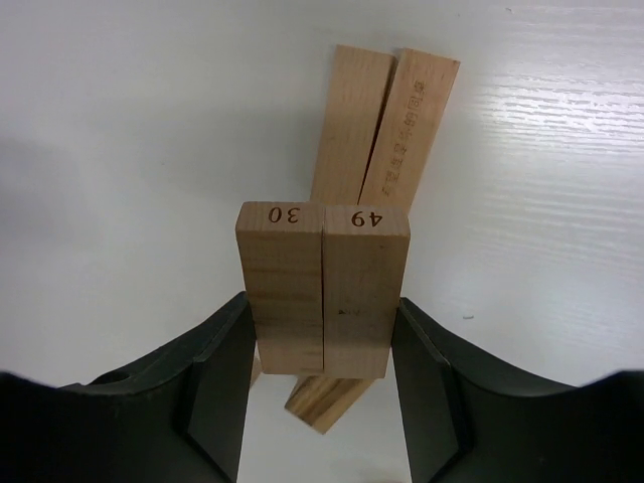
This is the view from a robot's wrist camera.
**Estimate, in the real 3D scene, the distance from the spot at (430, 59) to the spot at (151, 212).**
Roughly 18.2cm.

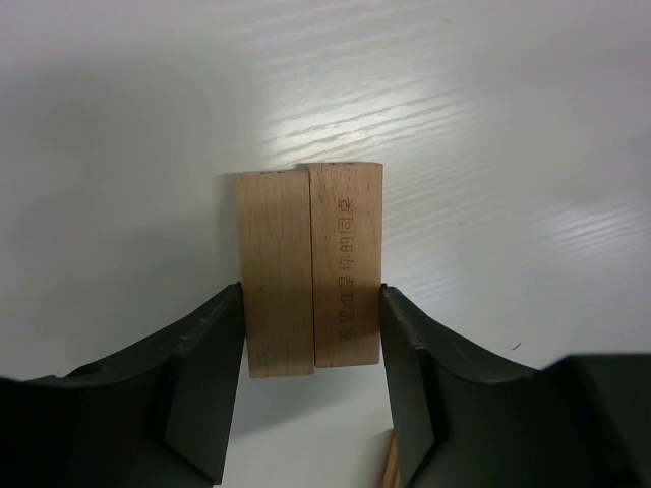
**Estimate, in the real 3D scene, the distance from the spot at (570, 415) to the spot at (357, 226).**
Roughly 10.2cm.

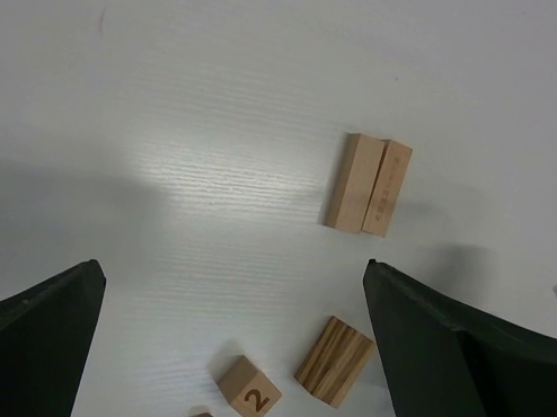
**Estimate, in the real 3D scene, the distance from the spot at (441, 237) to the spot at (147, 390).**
Roughly 27.9cm.

